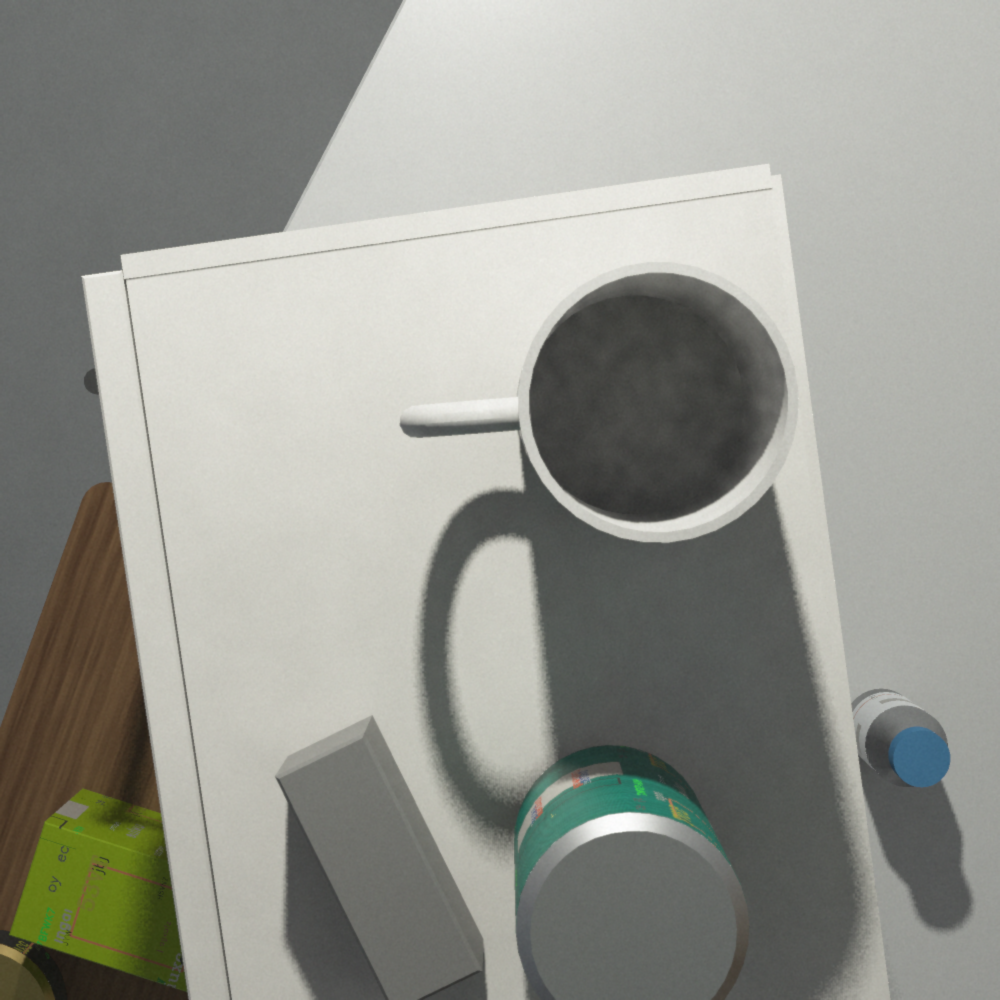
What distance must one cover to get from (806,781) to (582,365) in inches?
6.38

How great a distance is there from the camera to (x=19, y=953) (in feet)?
3.604

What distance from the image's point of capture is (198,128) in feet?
5.653

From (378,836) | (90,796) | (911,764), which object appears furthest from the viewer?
(90,796)

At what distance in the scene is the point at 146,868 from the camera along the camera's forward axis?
1.033 m

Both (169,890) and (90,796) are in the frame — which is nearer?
(169,890)

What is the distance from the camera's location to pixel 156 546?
0.661 metres

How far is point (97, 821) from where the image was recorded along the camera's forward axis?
106.6 cm

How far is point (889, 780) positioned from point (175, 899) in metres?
0.497

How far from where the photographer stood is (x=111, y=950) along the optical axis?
3.394ft

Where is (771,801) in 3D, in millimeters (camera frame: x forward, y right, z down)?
(664, 93, 103)

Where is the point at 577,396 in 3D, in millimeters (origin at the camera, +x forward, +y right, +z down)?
(654, 26, -35)

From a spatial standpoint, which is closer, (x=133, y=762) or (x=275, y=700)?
(x=275, y=700)

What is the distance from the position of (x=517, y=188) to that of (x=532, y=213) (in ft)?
1.520

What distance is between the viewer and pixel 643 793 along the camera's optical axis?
22.65 inches

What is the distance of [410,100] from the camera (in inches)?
43.67

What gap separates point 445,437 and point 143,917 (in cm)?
47.9
